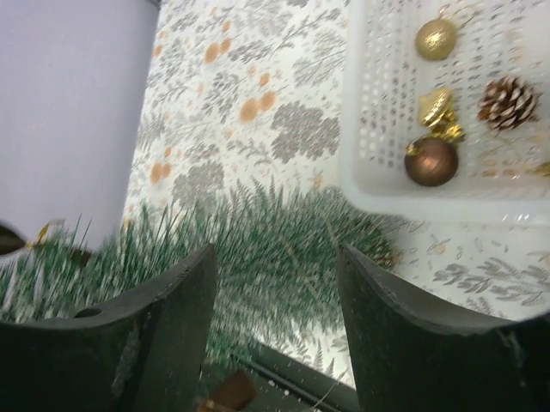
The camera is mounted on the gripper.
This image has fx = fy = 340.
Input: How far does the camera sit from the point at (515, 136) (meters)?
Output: 0.299 metres
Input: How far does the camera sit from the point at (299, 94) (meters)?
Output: 0.476 metres
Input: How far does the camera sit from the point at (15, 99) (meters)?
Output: 0.679 metres
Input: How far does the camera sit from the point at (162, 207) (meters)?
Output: 0.675 metres
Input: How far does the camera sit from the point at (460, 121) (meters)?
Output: 0.330 metres
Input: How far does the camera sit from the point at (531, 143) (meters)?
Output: 0.291 metres
